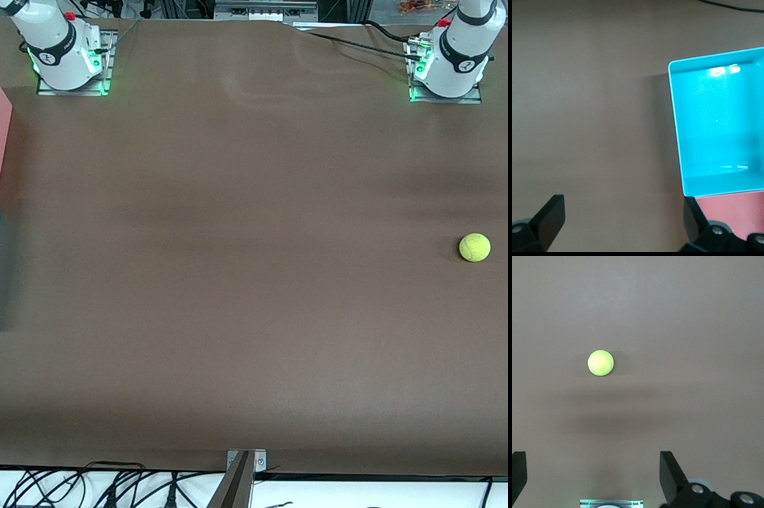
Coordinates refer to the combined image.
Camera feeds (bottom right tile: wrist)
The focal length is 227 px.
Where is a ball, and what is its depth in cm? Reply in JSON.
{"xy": [600, 362], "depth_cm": 56.8}
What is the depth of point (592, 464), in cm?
66.6
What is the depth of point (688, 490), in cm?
10.7
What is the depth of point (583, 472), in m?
0.67
